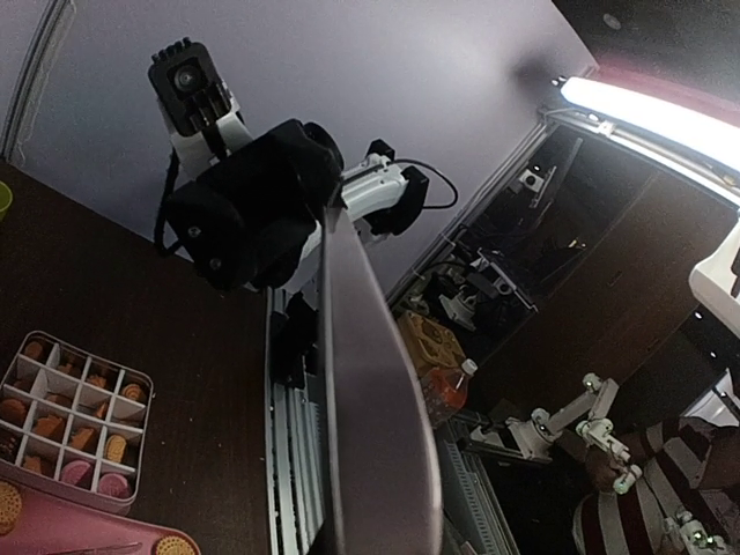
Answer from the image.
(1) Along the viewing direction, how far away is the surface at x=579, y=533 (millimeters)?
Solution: ~840 mm
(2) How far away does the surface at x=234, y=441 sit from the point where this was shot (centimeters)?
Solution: ~51.7 cm
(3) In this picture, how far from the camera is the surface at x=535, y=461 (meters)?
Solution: ~1.025 m
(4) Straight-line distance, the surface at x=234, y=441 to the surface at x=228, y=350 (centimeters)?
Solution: ~18.5 cm
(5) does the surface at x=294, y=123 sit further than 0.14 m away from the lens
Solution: yep
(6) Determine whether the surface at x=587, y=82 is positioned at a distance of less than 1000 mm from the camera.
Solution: yep
